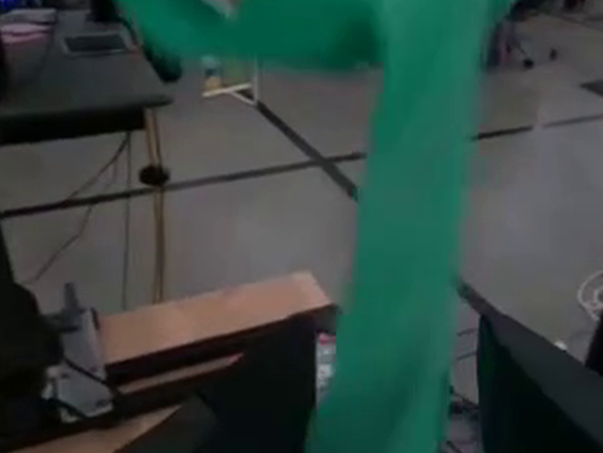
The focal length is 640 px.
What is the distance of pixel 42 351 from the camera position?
619mm

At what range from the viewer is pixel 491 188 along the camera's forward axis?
292.0cm

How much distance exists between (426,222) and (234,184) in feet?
9.306

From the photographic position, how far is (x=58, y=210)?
2.604 m

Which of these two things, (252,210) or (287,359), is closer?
(287,359)

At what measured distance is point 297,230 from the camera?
257.0cm

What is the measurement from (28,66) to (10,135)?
20.5 centimetres

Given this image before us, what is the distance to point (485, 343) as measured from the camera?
93mm

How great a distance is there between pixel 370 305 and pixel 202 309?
806mm

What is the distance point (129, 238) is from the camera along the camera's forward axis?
2.466 metres

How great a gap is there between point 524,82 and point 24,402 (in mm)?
4138

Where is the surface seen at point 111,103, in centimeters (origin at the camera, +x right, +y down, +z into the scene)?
(-27.9, -18.1, 95.3)

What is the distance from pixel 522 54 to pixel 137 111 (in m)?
4.254

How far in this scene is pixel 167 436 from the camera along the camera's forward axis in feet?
0.213

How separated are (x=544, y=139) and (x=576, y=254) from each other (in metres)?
1.143

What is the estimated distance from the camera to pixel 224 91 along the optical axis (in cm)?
386.6

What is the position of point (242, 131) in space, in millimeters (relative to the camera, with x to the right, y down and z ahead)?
(-308, -500, 3386)

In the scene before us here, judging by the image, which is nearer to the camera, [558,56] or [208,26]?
[208,26]

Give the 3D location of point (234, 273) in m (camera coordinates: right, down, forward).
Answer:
(-0.238, 0.170, 2.302)

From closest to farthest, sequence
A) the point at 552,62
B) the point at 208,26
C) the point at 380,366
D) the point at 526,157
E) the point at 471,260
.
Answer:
the point at 380,366 → the point at 208,26 → the point at 471,260 → the point at 526,157 → the point at 552,62

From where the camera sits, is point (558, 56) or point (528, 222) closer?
point (528, 222)

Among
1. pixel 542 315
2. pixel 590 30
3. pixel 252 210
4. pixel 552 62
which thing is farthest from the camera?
pixel 590 30

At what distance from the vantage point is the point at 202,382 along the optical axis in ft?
2.407
